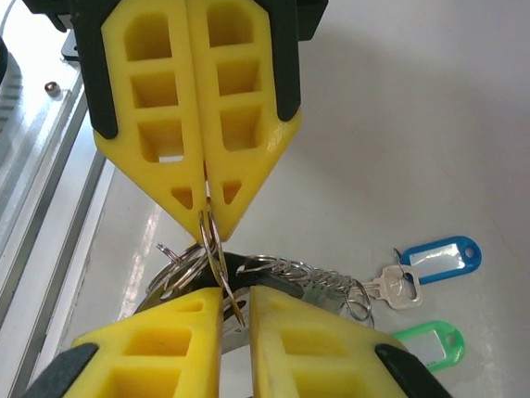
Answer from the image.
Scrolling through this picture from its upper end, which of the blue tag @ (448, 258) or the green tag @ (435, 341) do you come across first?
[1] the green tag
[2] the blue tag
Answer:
[2]
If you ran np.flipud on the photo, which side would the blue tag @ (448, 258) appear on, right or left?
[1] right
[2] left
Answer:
[1]
